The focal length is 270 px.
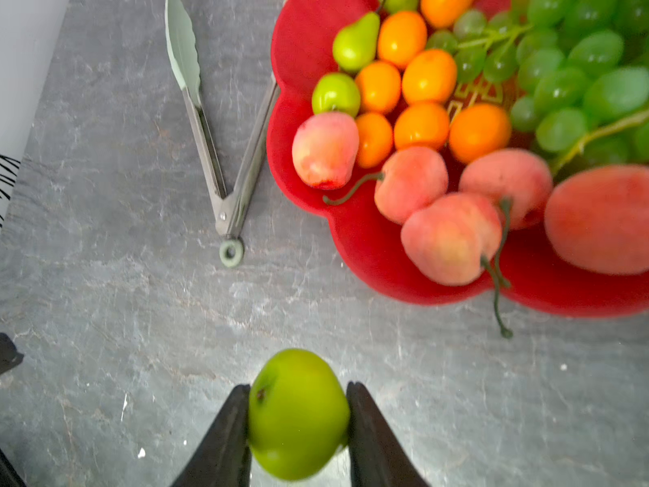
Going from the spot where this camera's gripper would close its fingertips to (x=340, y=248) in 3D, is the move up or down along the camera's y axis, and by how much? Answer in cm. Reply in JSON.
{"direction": "up", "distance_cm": 4.7}

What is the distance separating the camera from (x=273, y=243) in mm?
227

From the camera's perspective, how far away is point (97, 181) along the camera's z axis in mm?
300

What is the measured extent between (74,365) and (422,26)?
0.45m

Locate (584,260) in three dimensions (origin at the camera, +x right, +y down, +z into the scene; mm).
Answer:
(109, 7, 128)

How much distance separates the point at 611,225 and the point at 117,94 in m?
0.43

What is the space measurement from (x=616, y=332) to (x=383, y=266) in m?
0.13

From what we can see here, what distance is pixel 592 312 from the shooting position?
0.414ft

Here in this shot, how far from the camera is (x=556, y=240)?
0.434 ft

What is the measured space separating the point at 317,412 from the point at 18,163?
0.62 m

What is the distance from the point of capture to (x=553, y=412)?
169 millimetres

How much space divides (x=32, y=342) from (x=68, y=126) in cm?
26.4

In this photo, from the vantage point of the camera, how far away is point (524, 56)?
16.4cm

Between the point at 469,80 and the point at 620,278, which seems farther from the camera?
the point at 469,80

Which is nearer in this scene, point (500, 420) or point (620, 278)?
point (620, 278)

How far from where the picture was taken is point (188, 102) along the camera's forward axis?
0.24 metres

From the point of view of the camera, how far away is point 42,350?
0.30 metres

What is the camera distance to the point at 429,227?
13.6 cm

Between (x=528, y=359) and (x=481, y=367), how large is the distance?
25mm

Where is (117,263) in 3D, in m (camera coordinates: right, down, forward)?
(-0.229, 0.020, 0.279)

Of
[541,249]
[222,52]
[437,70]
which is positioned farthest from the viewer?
[222,52]

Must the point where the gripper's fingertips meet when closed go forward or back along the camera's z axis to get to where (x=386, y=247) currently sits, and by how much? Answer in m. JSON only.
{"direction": "forward", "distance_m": 0.072}

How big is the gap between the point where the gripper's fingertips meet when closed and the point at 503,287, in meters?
0.11

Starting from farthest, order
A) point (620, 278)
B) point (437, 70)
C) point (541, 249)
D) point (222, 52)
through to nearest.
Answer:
point (222, 52) > point (437, 70) > point (541, 249) > point (620, 278)

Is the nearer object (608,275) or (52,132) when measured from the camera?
(608,275)

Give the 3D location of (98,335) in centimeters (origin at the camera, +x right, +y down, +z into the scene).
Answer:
(-24.9, 9.5, 27.7)

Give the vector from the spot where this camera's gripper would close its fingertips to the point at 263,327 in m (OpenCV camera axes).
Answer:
(-0.041, 0.015, 0.129)
